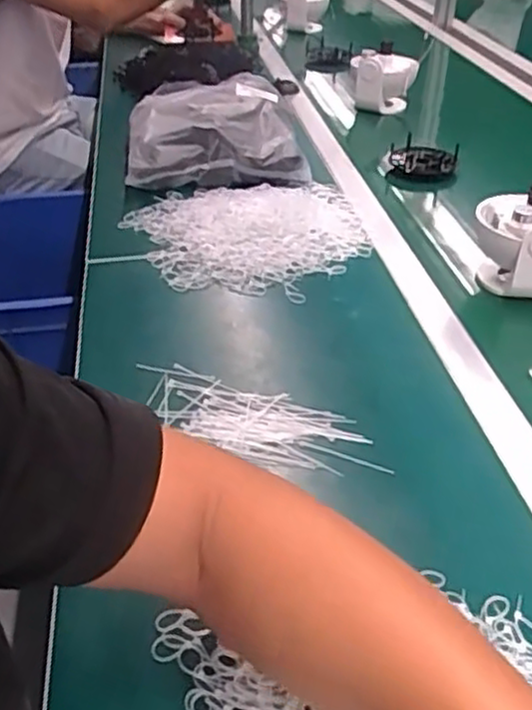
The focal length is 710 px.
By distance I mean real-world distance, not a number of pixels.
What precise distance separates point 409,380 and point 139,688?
1.159 feet

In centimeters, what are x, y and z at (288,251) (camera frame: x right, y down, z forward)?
(2.7, -12.3, 84.2)

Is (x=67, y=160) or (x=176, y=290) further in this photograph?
(x=67, y=160)

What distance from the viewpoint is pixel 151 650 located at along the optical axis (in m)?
0.448

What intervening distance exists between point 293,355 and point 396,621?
1.281 ft

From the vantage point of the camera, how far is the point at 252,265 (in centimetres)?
82.0

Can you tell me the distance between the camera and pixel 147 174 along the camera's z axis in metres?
0.957

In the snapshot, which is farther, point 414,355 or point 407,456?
point 414,355

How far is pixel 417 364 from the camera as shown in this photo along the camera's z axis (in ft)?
2.217

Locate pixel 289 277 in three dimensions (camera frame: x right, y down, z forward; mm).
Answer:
(27, -89, 812)

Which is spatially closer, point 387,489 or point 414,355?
point 387,489

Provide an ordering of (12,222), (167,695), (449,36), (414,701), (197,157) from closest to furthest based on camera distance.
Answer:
(414,701) < (167,695) < (197,157) < (12,222) < (449,36)

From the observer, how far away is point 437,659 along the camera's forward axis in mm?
308

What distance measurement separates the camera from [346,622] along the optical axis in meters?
0.326

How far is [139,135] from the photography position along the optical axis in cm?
99.6

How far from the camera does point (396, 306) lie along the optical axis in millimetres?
785

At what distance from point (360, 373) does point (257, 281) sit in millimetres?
197

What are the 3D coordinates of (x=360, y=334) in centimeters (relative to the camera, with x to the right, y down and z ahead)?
(9.7, -2.2, 73.5)

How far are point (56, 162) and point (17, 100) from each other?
142 mm

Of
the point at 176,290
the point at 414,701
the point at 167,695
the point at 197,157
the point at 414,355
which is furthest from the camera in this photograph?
the point at 197,157

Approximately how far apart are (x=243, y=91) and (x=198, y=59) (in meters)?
0.275

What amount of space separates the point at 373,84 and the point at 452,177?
0.347 metres

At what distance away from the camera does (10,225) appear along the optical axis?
4.790 ft
